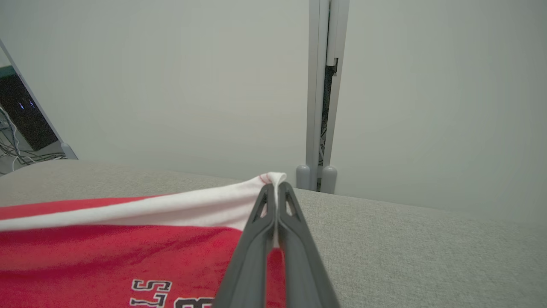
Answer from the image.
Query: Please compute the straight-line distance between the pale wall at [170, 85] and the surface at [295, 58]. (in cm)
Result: It comes to 34 centimeters.
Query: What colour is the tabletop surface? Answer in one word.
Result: Grey
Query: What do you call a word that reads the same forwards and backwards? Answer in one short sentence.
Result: Such a word is called a palindrome.
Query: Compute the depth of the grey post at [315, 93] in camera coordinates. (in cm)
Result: The grey post at [315, 93] sits about 47 centimeters away.
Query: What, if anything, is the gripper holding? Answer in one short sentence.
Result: The gripper is pinching the edge of a piece of fabric.
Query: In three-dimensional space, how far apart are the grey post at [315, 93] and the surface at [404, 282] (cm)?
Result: 40 centimeters or so.
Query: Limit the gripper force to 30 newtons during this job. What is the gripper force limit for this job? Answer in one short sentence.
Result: The gripper force limit is 30 newtons.
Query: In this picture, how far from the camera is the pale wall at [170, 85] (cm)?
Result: It's about 55 centimeters away.
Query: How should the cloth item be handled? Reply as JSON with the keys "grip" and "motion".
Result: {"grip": "pinch the edge firmly", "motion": "lift slowly and smoothly so it does not slip or bunch up"}
